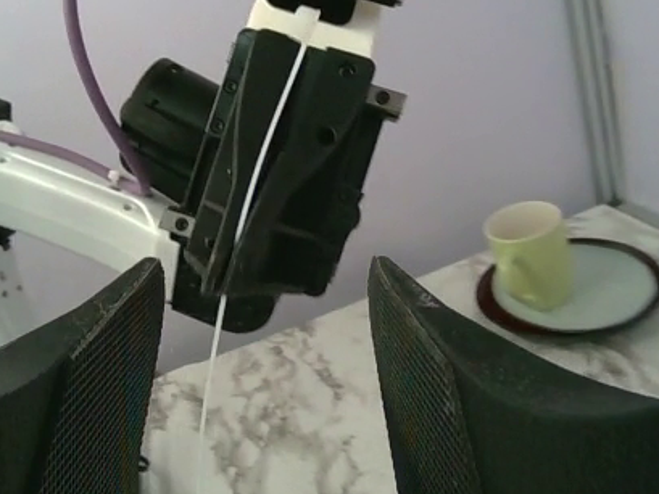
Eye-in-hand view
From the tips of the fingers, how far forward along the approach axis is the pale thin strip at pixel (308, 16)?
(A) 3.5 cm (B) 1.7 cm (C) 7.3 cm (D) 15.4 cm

(D)

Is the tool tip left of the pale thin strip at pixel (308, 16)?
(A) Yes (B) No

(A)

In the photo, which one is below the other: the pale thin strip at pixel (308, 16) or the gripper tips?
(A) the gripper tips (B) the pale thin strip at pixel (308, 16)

(A)

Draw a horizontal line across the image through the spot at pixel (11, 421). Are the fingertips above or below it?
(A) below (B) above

(B)

